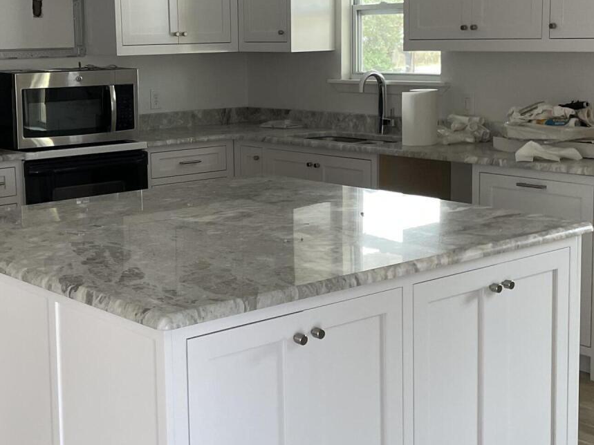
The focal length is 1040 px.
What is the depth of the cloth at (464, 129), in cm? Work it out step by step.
Edges: (437, 131), (490, 129)
Physical size ≈ 27.5 cm
Apparent size = √((490 - 437)² + (131 - 129)²) = 53 px
Distance = focal length × physical size / apparent size = 1040 × 27.5 / 53 = 539.6 cm
